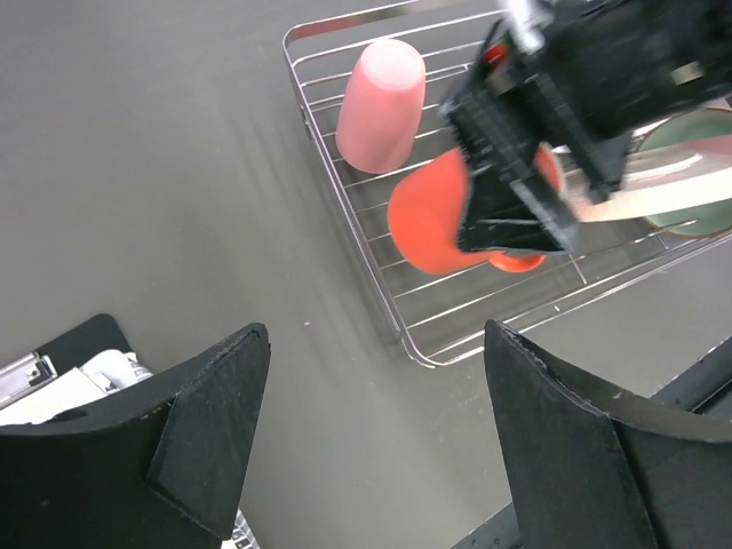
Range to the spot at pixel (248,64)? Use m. around 0.491 meters
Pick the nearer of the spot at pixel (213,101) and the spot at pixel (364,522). the spot at pixel (364,522)
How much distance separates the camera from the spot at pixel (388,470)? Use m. around 0.383 meters
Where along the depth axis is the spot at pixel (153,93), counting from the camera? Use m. around 0.465 meters
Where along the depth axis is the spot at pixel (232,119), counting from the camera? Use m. around 0.467 meters
